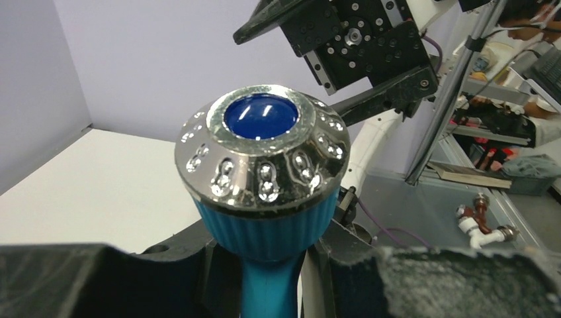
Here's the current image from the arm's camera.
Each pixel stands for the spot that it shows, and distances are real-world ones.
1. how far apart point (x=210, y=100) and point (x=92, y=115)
~0.409 meters
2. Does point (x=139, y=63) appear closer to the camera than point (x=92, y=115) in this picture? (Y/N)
Y
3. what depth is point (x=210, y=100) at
~0.822 meters
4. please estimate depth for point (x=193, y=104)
~0.836 meters
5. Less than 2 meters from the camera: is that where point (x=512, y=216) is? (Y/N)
Y
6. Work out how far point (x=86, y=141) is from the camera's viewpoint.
~0.824 meters
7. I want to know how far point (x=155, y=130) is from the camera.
~0.907 meters
